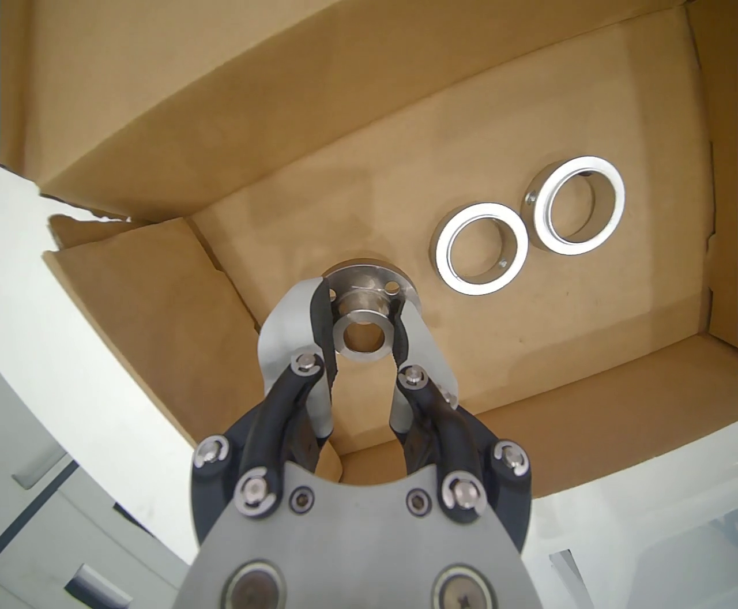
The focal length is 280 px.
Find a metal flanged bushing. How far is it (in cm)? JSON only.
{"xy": [606, 183], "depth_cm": 13.4}
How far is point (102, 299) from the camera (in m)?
0.11
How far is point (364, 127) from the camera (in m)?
0.14
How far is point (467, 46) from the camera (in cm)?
10.7
